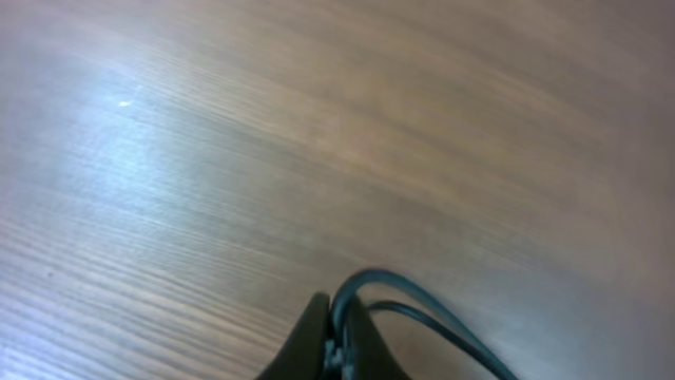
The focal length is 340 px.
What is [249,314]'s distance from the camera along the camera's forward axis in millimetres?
243

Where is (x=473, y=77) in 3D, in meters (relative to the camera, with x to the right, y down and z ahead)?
(0.125, -0.105, 0.317)

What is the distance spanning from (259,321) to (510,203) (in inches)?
9.04

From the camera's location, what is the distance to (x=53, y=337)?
21.9cm

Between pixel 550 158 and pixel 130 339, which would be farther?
pixel 550 158

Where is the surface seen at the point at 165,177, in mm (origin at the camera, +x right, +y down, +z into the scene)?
(-127, -10, 251)

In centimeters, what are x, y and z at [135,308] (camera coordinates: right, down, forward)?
(-13.8, 8.0, 23.1)

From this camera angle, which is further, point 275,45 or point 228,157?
point 275,45

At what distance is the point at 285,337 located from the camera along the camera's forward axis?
24.5 centimetres

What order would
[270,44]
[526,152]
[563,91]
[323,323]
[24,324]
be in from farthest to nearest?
[563,91] > [526,152] > [270,44] > [24,324] > [323,323]

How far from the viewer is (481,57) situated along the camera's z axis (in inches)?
12.72

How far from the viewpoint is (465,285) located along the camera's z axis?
0.906ft

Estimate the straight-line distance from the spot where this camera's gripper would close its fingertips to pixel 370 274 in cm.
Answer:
17.4

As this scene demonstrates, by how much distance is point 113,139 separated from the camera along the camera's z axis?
24.9 centimetres

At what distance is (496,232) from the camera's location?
29.0 centimetres

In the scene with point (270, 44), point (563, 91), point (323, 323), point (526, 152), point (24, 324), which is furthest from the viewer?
point (563, 91)

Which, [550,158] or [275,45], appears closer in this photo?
[275,45]

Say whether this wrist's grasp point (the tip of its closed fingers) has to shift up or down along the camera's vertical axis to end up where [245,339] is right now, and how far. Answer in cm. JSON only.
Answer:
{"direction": "down", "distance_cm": 7.1}

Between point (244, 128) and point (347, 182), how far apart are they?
9.2 centimetres

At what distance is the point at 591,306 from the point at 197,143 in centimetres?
35.5

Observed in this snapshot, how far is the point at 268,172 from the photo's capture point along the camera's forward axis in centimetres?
26.5

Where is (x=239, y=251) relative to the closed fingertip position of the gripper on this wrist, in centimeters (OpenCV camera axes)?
(-7.1, 1.1, 15.5)

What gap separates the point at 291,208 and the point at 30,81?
211 mm

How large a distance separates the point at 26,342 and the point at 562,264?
40.4 cm

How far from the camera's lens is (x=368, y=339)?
68mm

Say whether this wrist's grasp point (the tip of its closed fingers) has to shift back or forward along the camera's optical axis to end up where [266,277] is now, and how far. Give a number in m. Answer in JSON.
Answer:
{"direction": "forward", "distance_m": 0.155}

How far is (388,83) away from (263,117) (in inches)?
4.45
